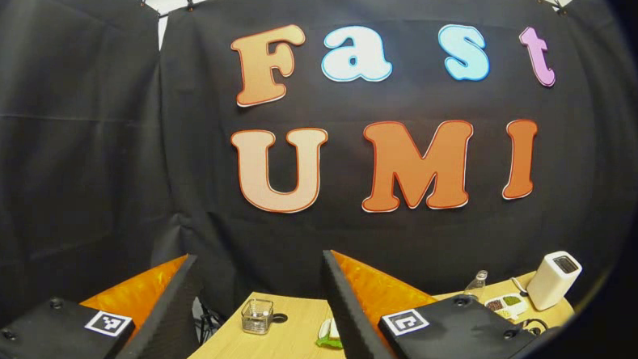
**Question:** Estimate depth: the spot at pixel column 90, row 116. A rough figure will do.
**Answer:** 20 inches.

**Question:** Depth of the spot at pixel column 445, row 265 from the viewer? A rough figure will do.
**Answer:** The spot at pixel column 445, row 265 sits about 33 inches away.

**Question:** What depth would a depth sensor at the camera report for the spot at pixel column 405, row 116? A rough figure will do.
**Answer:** Depth: 30 inches.

